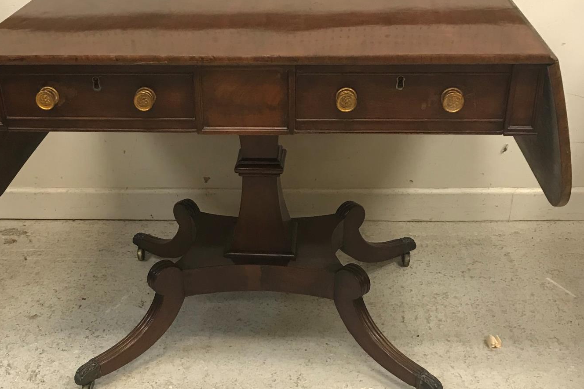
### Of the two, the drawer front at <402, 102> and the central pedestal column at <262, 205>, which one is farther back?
central pedestal column

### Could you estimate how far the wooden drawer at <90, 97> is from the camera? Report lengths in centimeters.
169.4

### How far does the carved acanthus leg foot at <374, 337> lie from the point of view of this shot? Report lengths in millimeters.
1955

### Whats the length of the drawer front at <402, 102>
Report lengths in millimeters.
337

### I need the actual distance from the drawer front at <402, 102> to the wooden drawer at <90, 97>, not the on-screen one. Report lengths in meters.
0.513

